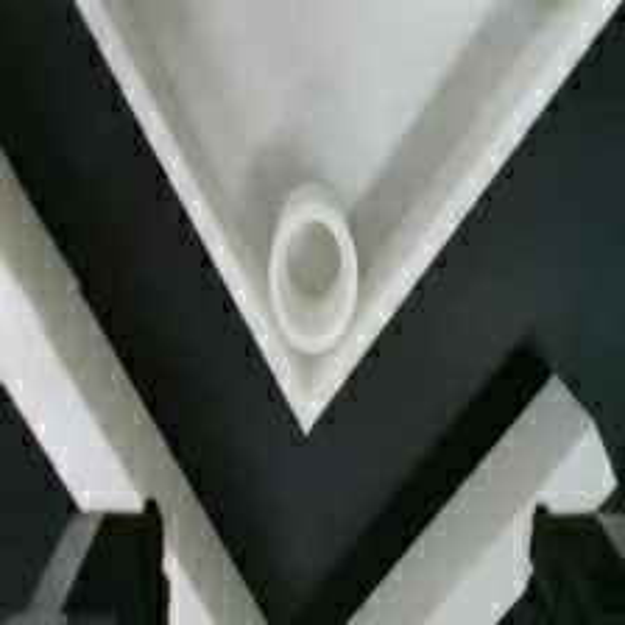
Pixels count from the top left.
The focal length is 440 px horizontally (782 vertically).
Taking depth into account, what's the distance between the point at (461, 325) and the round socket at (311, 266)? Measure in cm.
6.9

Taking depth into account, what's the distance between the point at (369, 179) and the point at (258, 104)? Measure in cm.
4.8

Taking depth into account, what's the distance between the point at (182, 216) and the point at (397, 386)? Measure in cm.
10.2

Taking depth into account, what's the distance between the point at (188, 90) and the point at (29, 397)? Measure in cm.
8.7

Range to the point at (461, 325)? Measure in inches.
7.7

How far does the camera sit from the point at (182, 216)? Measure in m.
0.181

